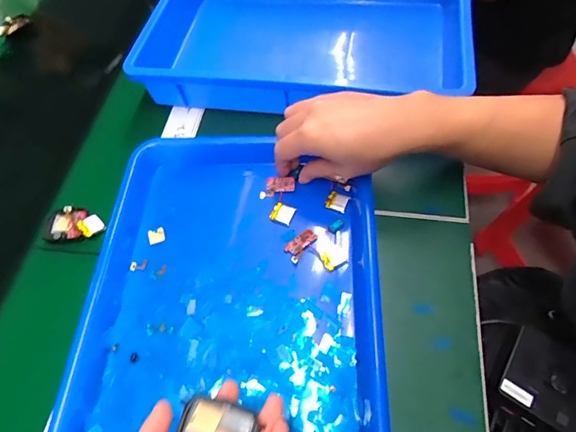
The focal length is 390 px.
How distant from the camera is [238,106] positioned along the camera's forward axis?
1.487 ft

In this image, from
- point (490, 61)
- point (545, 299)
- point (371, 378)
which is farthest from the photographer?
point (490, 61)

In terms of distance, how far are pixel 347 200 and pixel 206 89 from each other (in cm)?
19.9

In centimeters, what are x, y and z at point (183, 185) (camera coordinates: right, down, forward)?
(-11.0, -3.2, 41.0)

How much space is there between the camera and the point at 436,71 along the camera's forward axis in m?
0.49

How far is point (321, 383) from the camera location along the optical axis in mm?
315

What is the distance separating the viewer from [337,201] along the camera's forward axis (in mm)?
391

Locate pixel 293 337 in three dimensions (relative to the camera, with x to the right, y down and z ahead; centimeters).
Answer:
(0.5, 10.3, 33.4)

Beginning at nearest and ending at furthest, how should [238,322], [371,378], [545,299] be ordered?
[371,378], [238,322], [545,299]

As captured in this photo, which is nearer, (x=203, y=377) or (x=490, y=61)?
(x=203, y=377)

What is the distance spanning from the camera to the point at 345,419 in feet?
0.98

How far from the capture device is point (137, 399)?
0.32m

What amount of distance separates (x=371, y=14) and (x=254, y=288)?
1.360 ft

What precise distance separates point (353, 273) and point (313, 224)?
62 millimetres

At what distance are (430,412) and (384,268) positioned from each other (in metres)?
0.12

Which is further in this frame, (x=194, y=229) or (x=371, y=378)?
(x=194, y=229)

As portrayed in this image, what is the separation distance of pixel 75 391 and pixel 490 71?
34.25 inches

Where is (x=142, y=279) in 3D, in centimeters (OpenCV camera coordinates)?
(-13.7, 6.0, 36.8)

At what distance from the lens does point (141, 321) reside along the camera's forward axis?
349 millimetres

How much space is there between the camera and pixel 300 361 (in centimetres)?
32.5

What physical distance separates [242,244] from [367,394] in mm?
172

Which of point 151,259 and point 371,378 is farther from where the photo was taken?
point 151,259

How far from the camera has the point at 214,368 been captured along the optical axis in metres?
0.32
